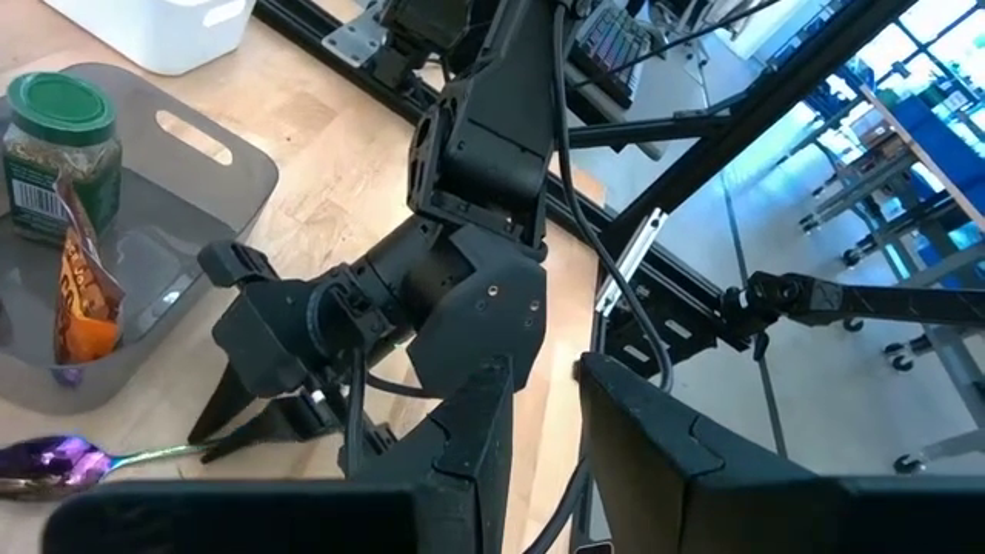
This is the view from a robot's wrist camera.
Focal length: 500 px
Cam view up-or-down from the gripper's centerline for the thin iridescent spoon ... down
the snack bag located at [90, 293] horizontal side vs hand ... left
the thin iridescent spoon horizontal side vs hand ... left
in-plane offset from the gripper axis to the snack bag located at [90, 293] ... left by 19.7 cm; down by 2.7 cm
